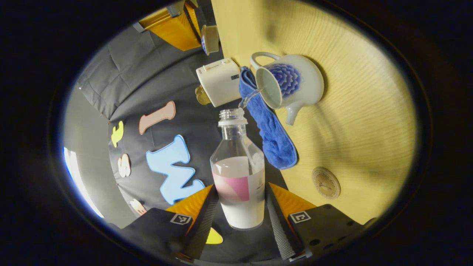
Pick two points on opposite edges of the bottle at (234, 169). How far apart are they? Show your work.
Real span ≈ 5.3 cm
Edge pixels: (211, 172), (264, 166)
Span in the image = √((264 - 211)² + (172 - 166)²) = 53 px
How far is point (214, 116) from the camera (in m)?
0.59
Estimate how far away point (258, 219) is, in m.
0.12
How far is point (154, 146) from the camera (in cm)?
57.3
